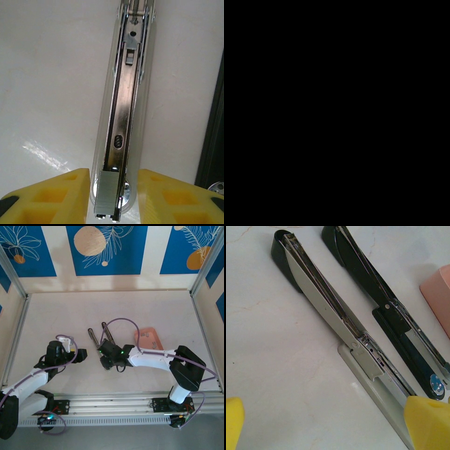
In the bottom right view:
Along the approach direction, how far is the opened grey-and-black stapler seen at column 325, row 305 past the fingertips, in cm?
11.4
